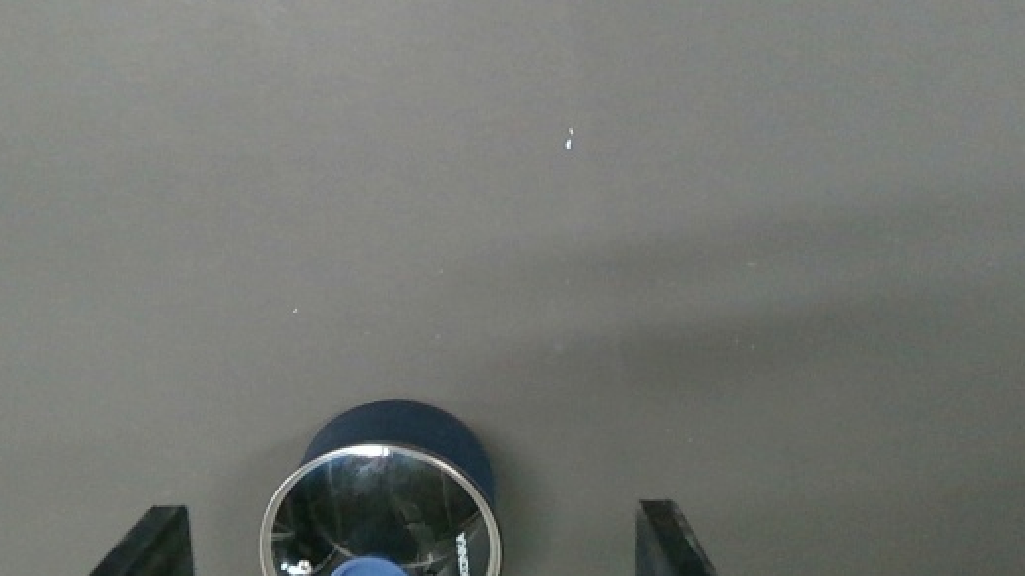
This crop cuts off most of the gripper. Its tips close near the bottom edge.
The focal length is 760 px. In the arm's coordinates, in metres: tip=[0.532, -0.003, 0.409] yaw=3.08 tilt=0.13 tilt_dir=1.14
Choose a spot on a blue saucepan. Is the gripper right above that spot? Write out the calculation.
Blue saucepan: pixel (384, 539)
Where the gripper would land: (477, 231)
Offset right in the picture ≈ -0.069 m
Offset up in the picture ≈ -0.218 m
Picture right, in the arm's axes = (cos(yaw), sin(yaw)) = (cos(3.08), sin(3.08)) = (-0.998, 0.062)
Picture up, in the arm's axes = (-sin(yaw), cos(yaw)) = (-0.062, -0.998)
Move = offset right × picture right + offset up × picture up = -0.069 × (-0.998, 0.062) + (-0.218) × (-0.062, -0.998) = (0.082, 0.213) m
Target = tip + move = (0.532, -0.003) + (0.082, 0.213) = (0.614, 0.210) m
Distance to move = √(0.082² + 0.213²) = 0.228 m
Lined up (within 0.02 m)? 0.228 ≥ 0.02, so no
